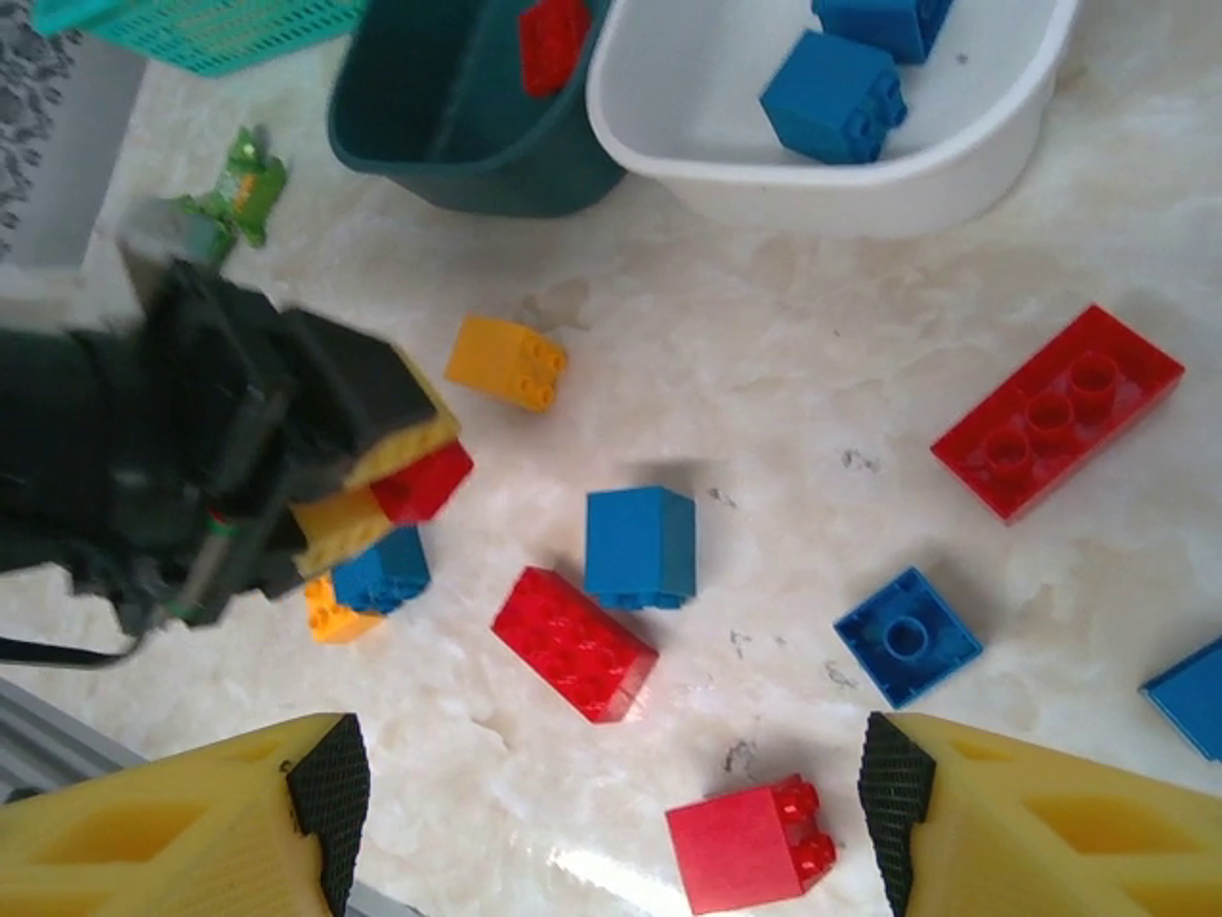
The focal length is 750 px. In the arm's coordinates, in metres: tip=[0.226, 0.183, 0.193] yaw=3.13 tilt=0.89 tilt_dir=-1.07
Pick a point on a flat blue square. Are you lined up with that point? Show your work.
Flat blue square: pixel (907, 635)
Spot straight below the gripper: (900, 712)
Offset right in the picture ≈ 0.009 m
Offset up in the picture ≈ 0.023 m
Picture right, in the arm's axes = (cos(yaw), sin(yaw)) = (cos(3.13), sin(3.13)) = (-1.000, 0.012)
Picture up, in the arm's axes = (-sin(yaw), cos(yaw)) = (-0.012, -1.000)
Move = offset right × picture right + offset up × picture up = 0.009 × (-1.000, 0.012) + 0.023 × (-0.012, -1.000) = (-0.009, -0.023) m
Goal = tip + move = (0.226, 0.183) + (-0.009, -0.023) = (0.217, 0.160) m
Length of the move = √((-0.009)² + (-0.023)²) = 0.025 m
Lined up (within 0.02 m)? 0.025 ≥ 0.02, so no
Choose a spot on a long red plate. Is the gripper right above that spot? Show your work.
Long red plate: pixel (1054, 411)
Spot straight below the gripper: (900, 712)
Offset right in the picture ≈ 0.058 m
Offset up in the picture ≈ 0.087 m
Picture right, in the arm's axes = (cos(yaw), sin(yaw)) = (cos(3.13), sin(3.13)) = (-1.000, 0.012)
Picture up, in the arm's axes = (-sin(yaw), cos(yaw)) = (-0.012, -1.000)
Move = offset right × picture right + offset up × picture up = 0.058 × (-1.000, 0.012) + 0.087 × (-0.012, -1.000) = (-0.059, -0.086) m
Goal = tip + move = (0.226, 0.183) + (-0.059, -0.086) = (0.167, 0.097) m
Length of the move = √((-0.059)² + (-0.086)²) = 0.104 m
Lined up (within 0.02 m)? 0.104 ≥ 0.02, so no
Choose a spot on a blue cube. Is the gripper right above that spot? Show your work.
Blue cube: pixel (640, 545)
Spot straight below the gripper: (900, 712)
Offset right in the picture ≈ -0.078 m
Offset up in the picture ≈ 0.057 m
Picture right, in the arm's axes = (cos(yaw), sin(yaw)) = (cos(3.13), sin(3.13)) = (-1.000, 0.012)
Picture up, in the arm's axes = (-sin(yaw), cos(yaw)) = (-0.012, -1.000)
Move = offset right × picture right + offset up × picture up = -0.078 × (-1.000, 0.012) + 0.057 × (-0.012, -1.000) = (0.077, -0.058) m
Goal = tip + move = (0.226, 0.183) + (0.077, -0.058) = (0.303, 0.125) m
Length of the move = √(0.077² + (-0.058)²) = 0.096 m
Lined up (within 0.02 m)? 0.096 ≥ 0.02, so no
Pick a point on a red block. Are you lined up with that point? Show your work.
Red block: pixel (573, 640)
Spot straight below the gripper: (900, 712)
Offset right in the picture ≈ -0.112 m
Offset up in the picture ≈ 0.026 m
Picture right, in the arm's axes = (cos(yaw), sin(yaw)) = (cos(3.13), sin(3.13)) = (-1.000, 0.012)
Picture up, in the arm's axes = (-sin(yaw), cos(yaw)) = (-0.012, -1.000)
Move = offset right × picture right + offset up × picture up = -0.112 × (-1.000, 0.012) + 0.026 × (-0.012, -1.000) = (0.112, -0.027) m
Goal = tip + move = (0.226, 0.183) + (0.112, -0.027) = (0.338, 0.156) m
Length of the move = √(0.112² + (-0.027)²) = 0.115 m
Lined up (within 0.02 m)? 0.115 ≥ 0.02, so no
